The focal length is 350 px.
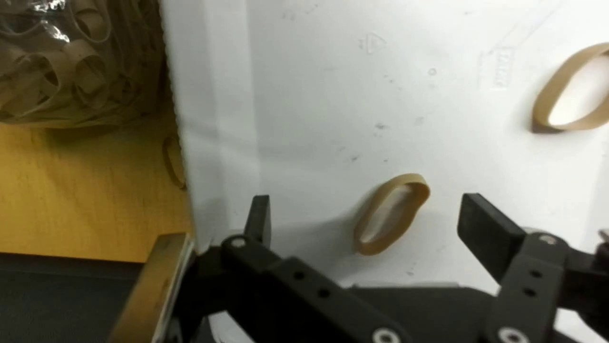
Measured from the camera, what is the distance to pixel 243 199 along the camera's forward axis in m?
0.201

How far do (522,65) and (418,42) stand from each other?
53 mm

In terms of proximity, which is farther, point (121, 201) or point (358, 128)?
point (121, 201)

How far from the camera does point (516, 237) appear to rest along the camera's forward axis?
0.385 ft

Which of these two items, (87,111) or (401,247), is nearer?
(401,247)

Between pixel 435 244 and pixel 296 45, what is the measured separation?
140 mm

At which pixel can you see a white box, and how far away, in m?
(309, 109), 0.184 m

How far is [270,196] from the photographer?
0.659 ft

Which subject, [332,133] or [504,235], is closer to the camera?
[504,235]

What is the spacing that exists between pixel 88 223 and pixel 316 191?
0.314 meters

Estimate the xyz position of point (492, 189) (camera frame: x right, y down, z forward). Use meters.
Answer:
(0.106, 0.010, 0.197)

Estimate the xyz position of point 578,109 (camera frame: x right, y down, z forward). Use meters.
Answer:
(0.140, -0.032, 0.179)

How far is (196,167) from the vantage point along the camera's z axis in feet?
0.639

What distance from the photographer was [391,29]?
171 mm

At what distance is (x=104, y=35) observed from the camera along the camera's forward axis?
218mm

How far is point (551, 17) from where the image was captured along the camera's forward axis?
0.166m

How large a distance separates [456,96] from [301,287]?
14.1 centimetres

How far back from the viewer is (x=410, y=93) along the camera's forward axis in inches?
7.10
